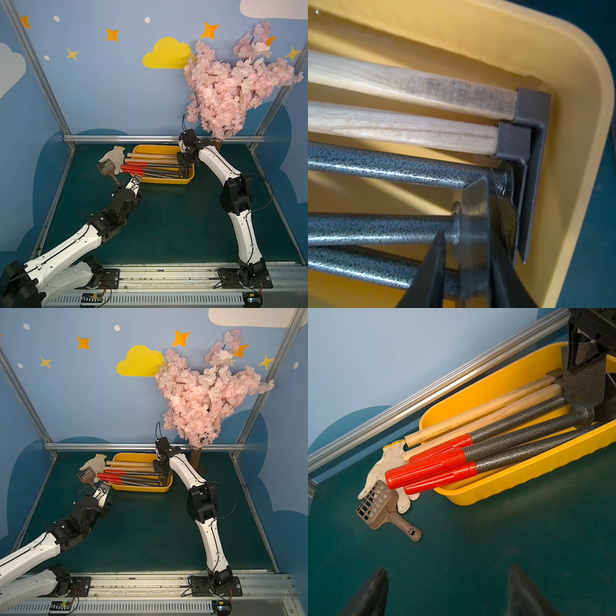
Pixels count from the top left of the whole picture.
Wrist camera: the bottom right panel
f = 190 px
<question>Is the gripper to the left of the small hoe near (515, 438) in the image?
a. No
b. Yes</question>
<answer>b</answer>
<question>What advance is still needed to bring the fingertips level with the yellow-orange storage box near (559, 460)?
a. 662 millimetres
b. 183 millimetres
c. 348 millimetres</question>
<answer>b</answer>
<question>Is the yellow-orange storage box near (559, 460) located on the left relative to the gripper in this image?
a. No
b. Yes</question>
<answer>a</answer>
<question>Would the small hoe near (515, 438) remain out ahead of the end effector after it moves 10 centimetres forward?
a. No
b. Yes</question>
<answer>b</answer>
